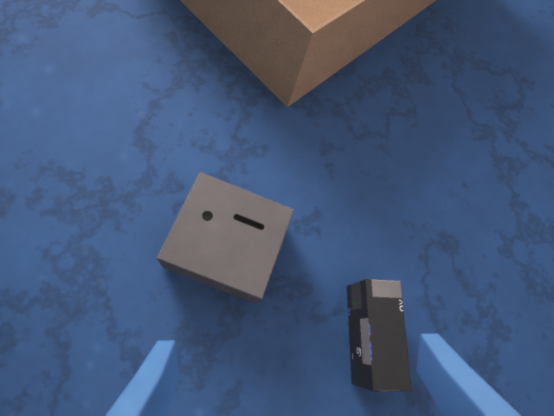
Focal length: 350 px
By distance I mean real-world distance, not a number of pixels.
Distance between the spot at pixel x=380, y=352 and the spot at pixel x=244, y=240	12.4 cm
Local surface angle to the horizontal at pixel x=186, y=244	0°
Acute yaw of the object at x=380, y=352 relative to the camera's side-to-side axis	89°
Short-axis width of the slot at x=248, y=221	0.5 cm
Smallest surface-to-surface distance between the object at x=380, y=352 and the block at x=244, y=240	6.8 cm
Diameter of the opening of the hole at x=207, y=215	0.8 cm
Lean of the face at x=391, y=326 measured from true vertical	90°
